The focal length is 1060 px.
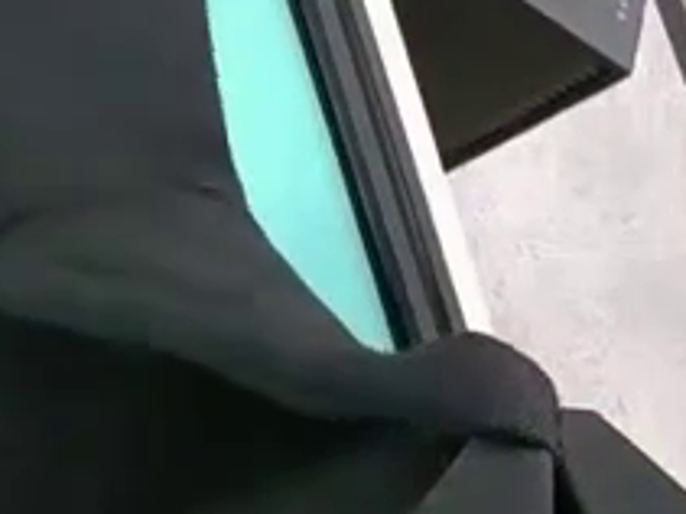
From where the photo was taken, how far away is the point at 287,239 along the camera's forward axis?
350 mm

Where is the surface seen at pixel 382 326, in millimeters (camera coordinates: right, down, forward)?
(14, 24, 356)

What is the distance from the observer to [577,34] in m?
0.84

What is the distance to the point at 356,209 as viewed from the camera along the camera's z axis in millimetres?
364

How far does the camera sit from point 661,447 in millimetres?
1583

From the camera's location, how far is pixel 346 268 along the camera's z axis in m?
0.36

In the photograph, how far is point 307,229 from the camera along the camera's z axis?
1.160 feet

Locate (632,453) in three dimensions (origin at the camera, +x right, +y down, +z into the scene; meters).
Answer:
(0.025, 0.017, 0.089)

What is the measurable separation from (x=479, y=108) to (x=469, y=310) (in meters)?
0.63

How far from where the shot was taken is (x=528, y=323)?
151.5 centimetres

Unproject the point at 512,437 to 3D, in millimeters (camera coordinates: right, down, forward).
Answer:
(15, 16, 94)

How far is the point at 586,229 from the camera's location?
1.62m

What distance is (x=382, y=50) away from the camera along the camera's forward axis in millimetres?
368
